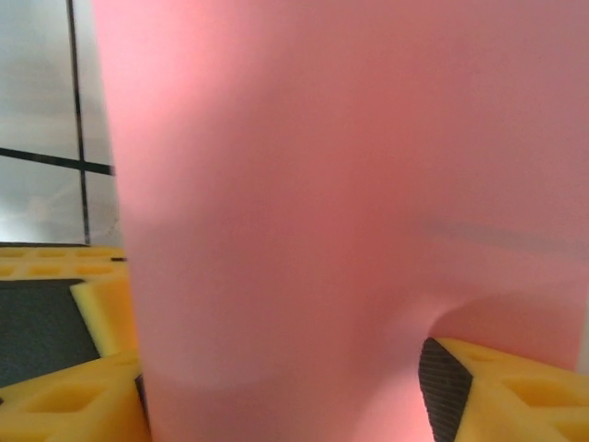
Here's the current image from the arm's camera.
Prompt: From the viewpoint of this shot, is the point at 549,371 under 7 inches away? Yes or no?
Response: yes

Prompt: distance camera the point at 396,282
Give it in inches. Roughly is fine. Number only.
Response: 3

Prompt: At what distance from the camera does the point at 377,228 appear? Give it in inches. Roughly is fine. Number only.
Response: 3

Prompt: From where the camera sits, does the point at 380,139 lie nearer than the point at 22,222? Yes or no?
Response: yes

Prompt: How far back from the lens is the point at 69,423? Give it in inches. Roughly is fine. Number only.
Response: 2

